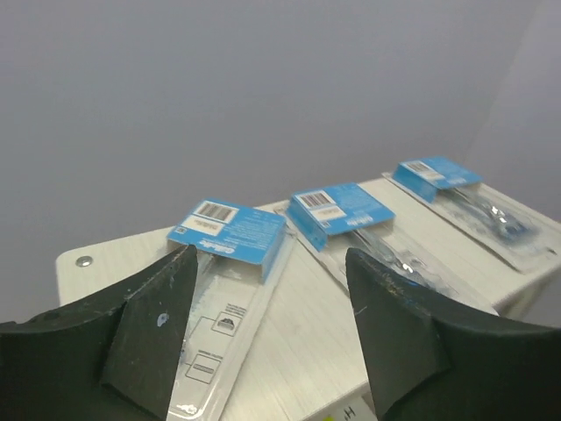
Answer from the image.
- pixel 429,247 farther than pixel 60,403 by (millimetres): 269
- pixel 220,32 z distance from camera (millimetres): 342
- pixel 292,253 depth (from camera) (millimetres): 303
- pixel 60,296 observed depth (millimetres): 239
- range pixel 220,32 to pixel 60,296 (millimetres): 278
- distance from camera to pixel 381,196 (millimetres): 403
